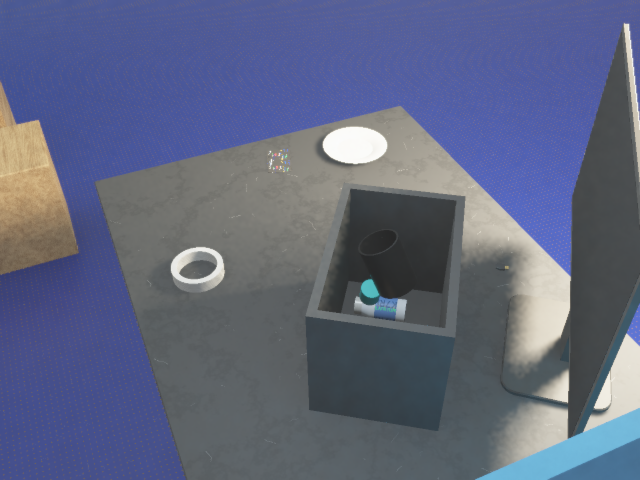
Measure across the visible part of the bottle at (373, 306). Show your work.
Real size ~ 8.6 cm
Opposite edges: (355, 304), (405, 311)
Size in pixels = sqrt((405 - 355)**2 + (311 - 304)**2) = 50 px
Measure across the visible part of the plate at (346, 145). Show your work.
Real size ~ 14.5 cm
Opposite edges: (323, 145), (386, 145)
Size in pixels = 386 - 323 = 63 px
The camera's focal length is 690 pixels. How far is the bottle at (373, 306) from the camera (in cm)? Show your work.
Distance from the camera = focal length * real size / size in pixels = 690 * 8.6 / 50 = 118.7 cm
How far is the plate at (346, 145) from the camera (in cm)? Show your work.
Distance from the camera = focal length * real size / size in pixels = 690 * 14.5 / 63 = 158.8 cm
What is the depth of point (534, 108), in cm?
306.7
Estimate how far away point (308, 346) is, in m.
0.971
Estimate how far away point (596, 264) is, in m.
0.910
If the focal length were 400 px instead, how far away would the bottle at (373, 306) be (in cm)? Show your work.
Distance from the camera = focal length * real size / size in pixels = 400 * 8.6 / 50 = 68.8 cm
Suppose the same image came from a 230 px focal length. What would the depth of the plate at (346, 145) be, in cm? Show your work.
Distance from the camera = focal length * real size / size in pixels = 230 * 14.5 / 63 = 52.9 cm
